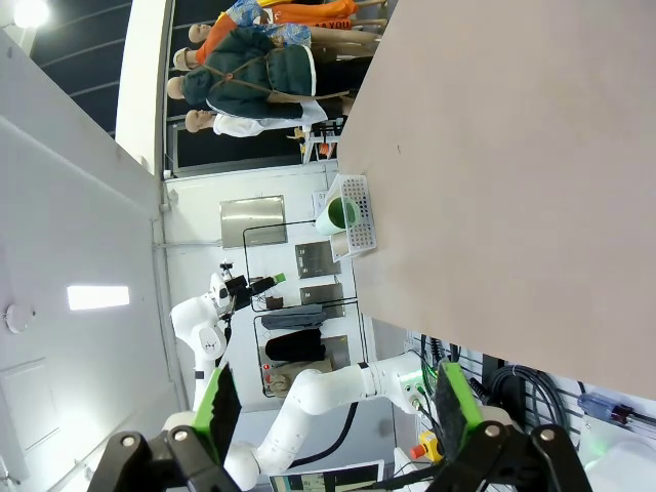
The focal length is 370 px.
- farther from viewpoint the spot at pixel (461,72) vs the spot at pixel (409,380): the spot at pixel (409,380)
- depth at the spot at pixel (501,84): 0.34 m
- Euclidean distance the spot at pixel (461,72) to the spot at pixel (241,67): 1.88 m
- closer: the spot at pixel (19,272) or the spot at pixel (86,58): the spot at pixel (19,272)
